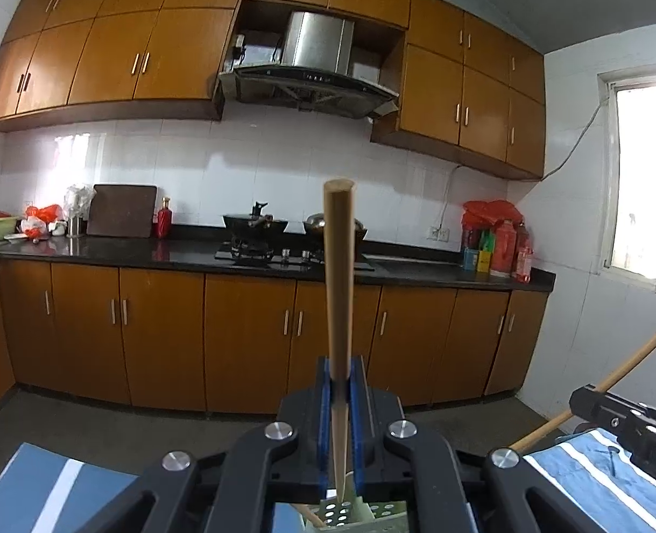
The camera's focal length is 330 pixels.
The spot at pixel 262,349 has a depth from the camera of 1.38 m.
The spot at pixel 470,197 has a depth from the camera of 2.11 m.
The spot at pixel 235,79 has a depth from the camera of 1.34 m.
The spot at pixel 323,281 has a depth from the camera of 1.44 m.
